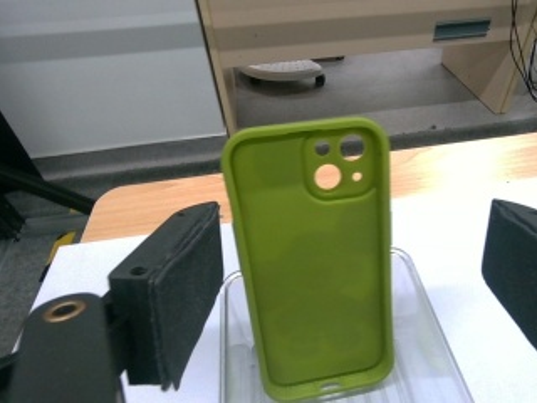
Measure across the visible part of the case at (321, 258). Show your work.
Actual size ≈ 7.6 cm
Edge pixels: (241, 268), (389, 251)
Size in pixels = √((389 − 241)² + (268 − 251)²) = 149 px
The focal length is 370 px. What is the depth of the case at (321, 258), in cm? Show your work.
Distance = focal length × actual size ÷ size in pixels = 370 × 7.6 ÷ 149 = 18.9 cm
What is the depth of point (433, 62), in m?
2.02
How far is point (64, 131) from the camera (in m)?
1.31
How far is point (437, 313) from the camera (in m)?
0.25
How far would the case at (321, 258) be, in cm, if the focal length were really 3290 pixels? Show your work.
Distance = focal length × actual size ÷ size in pixels = 3290 × 7.6 ÷ 149 = 167.8 cm
